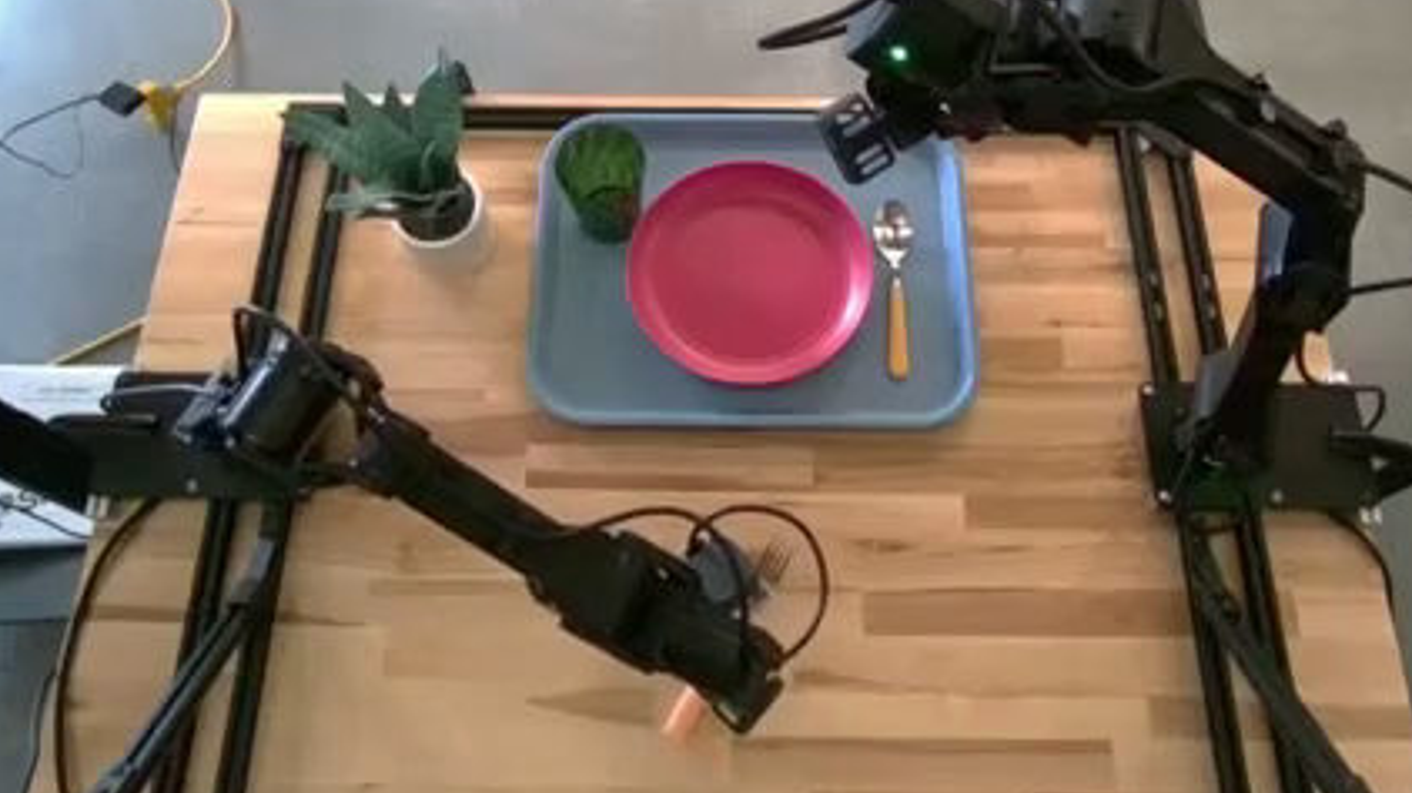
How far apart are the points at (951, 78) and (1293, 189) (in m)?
0.214
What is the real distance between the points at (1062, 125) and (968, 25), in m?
0.084
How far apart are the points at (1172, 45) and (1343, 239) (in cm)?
18.8
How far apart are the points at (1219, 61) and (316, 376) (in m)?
0.580
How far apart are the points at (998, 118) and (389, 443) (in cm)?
42.7
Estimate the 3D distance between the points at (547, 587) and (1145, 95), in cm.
49.9
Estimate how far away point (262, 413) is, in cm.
68.6
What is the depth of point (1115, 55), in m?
0.551
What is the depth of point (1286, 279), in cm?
66.9
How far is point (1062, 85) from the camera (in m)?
0.561
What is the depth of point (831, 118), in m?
0.701
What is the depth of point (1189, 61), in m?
0.568
